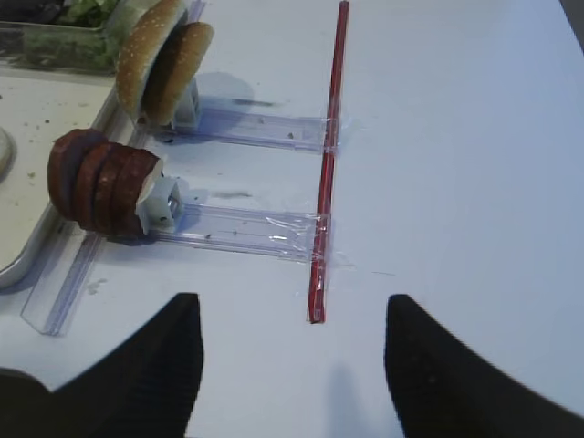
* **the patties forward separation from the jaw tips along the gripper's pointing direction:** 7.0 inches.
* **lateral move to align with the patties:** Left 5.0 inches.
